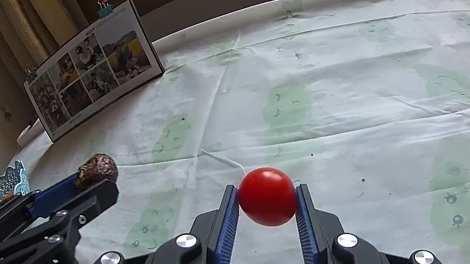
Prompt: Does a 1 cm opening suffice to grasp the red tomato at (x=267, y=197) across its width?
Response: Nope.

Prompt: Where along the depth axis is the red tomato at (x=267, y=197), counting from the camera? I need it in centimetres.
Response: 10.9 cm.

